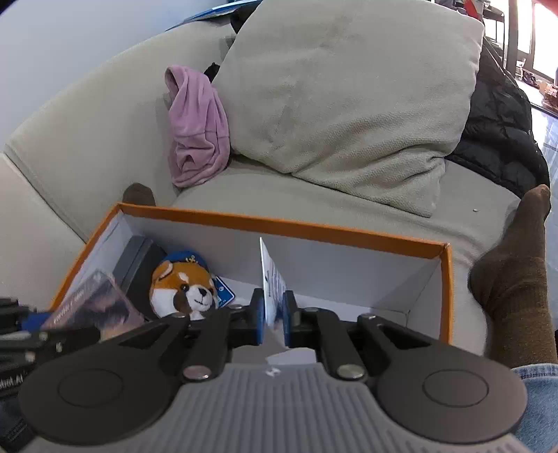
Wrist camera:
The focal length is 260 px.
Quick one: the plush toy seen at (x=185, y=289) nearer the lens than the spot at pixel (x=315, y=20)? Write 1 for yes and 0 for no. 1
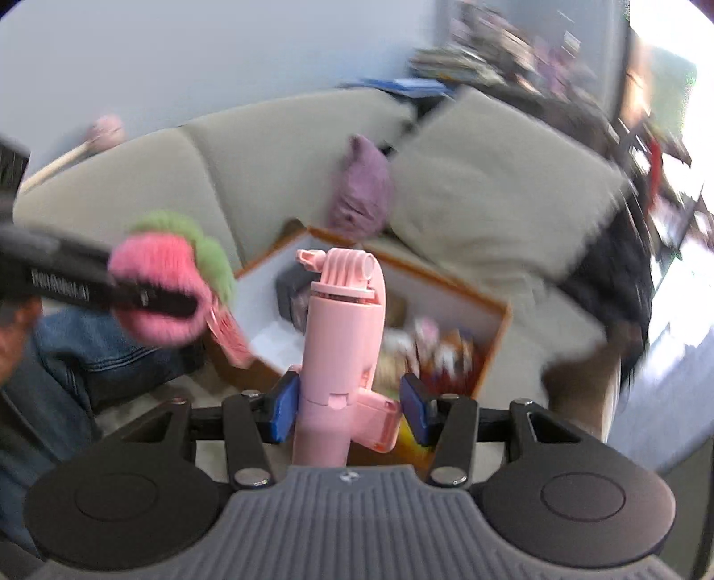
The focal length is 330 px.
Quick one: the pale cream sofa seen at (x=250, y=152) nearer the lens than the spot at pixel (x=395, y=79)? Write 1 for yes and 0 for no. 1
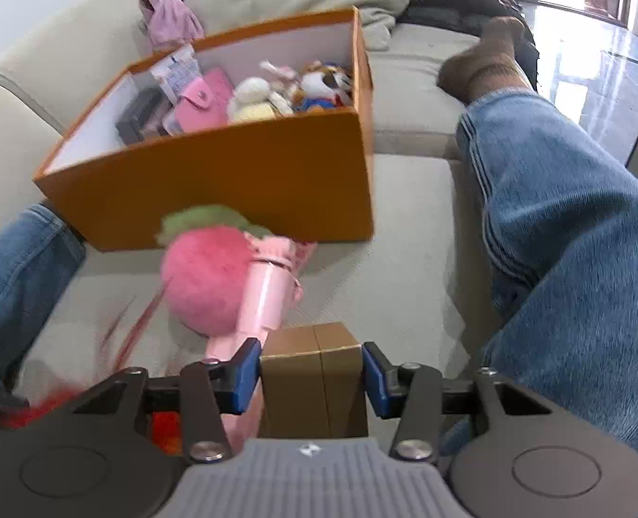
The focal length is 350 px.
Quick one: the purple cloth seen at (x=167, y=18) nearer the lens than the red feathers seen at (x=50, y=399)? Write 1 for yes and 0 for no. 0
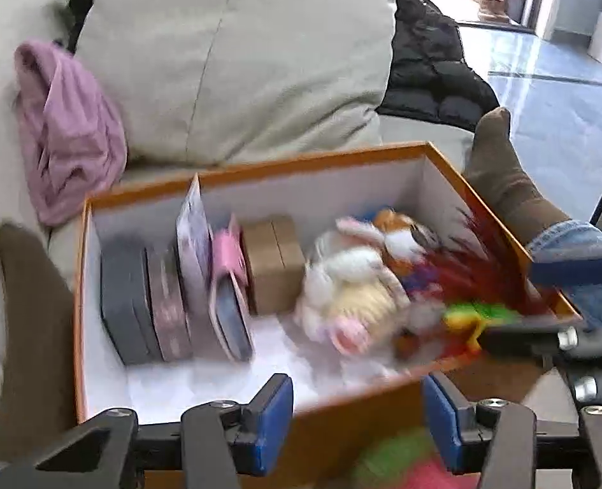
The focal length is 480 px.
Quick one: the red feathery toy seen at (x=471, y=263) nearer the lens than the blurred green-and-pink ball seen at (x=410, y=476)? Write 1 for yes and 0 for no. 0
